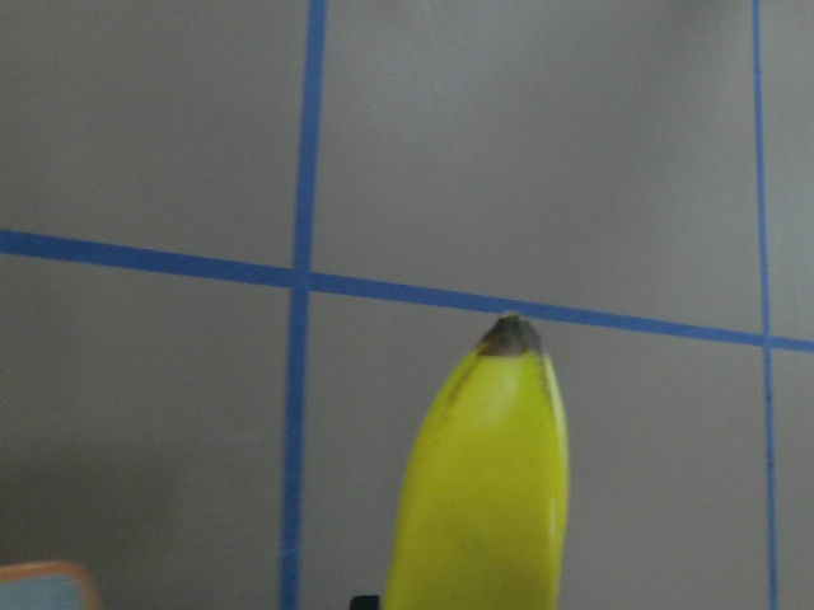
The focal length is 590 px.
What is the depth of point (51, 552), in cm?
24.8
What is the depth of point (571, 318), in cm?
39.9
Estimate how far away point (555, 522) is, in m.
0.132
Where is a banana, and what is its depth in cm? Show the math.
Pixel: (481, 521)
Endpoints: (411, 457), (568, 475)
Size in the image = sqrt((568 - 411)^2 + (475 - 457)^2) = 158 px
True size ≈ 3.7 cm
Depth = focal length * true size / size in the image = 590 * 3.7 / 158 = 13.8 cm
